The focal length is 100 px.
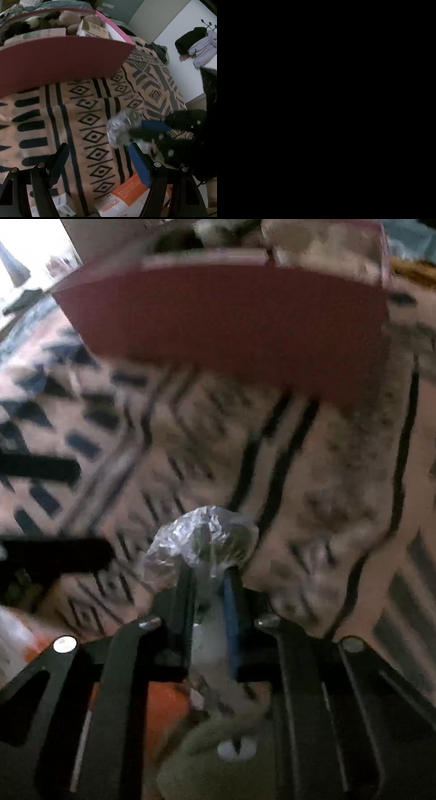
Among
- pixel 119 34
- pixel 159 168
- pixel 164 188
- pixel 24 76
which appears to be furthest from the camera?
pixel 119 34

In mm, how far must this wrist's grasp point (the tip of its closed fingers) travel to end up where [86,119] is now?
65

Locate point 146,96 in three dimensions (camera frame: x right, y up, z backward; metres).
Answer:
(0.108, 0.036, -0.277)

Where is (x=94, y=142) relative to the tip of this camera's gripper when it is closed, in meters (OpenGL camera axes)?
(-0.013, -0.013, -0.044)

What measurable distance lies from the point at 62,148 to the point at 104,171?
102 millimetres

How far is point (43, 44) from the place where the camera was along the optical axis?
0.310 feet

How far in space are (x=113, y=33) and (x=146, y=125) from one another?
0.22 metres

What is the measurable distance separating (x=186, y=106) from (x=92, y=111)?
1.53 metres

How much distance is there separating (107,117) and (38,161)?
0.492 feet

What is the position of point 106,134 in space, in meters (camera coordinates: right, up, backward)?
(-0.004, -0.047, -0.185)

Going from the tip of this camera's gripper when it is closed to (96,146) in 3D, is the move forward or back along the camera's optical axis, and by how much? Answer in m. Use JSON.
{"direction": "forward", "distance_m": 0.043}

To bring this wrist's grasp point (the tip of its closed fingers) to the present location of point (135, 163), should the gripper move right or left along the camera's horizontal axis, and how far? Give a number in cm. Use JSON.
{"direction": "right", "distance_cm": 4.0}

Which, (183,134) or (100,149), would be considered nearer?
(100,149)

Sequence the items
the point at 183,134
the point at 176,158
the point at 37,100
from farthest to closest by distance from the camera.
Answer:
the point at 183,134 > the point at 37,100 > the point at 176,158

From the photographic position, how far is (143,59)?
1.233 feet

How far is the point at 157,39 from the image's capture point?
4.381ft

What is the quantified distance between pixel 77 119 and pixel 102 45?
0.13m

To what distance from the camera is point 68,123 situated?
0.16m

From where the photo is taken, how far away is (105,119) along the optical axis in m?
0.20

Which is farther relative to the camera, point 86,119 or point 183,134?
point 183,134

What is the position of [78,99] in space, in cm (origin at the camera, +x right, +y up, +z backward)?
(-5.7, 1.7, -19.0)

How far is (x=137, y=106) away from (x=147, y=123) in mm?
72

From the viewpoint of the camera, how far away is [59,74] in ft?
0.54

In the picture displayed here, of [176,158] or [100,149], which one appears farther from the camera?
[100,149]

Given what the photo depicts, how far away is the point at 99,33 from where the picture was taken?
0.620ft

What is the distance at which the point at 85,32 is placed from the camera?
0.16m

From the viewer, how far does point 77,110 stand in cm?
16.1
